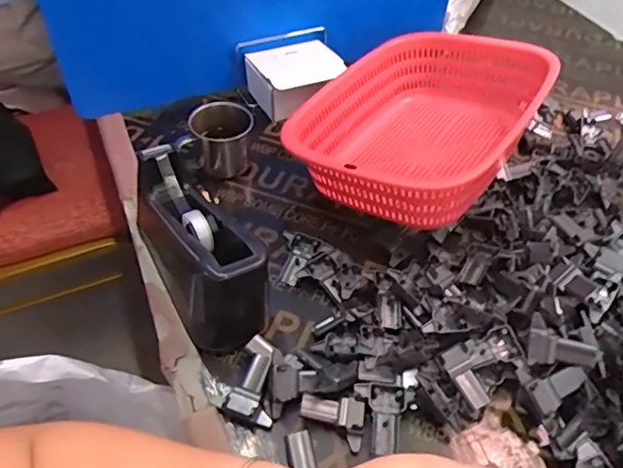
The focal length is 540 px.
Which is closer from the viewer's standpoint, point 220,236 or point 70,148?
point 220,236

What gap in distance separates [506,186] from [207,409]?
1.468 ft

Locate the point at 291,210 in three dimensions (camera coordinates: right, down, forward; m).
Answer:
(-0.024, -0.028, 0.654)

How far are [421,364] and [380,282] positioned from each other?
0.100 metres

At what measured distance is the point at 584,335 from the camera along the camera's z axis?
1.544ft

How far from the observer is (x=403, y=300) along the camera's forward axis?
54.6 cm

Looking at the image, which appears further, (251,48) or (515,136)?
(251,48)

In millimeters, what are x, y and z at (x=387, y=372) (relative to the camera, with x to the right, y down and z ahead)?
(72, 130, 503)

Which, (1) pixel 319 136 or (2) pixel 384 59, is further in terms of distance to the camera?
(2) pixel 384 59

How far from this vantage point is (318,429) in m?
0.474

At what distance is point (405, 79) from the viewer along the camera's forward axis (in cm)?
78.3

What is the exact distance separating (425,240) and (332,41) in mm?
403

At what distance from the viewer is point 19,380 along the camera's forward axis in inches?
24.60

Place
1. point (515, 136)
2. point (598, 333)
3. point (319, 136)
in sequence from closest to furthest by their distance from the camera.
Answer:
point (598, 333), point (515, 136), point (319, 136)

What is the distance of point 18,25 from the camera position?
1.246m

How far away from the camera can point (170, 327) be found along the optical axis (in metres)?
0.536

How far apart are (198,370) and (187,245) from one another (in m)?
0.118

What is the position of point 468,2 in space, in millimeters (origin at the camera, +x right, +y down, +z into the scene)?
(272, -399, 919)

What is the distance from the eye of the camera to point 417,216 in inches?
22.40

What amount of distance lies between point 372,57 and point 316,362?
1.465 feet

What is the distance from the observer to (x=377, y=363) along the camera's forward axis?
0.501 metres

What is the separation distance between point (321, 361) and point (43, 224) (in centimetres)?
76.3

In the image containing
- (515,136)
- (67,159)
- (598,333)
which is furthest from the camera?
(67,159)
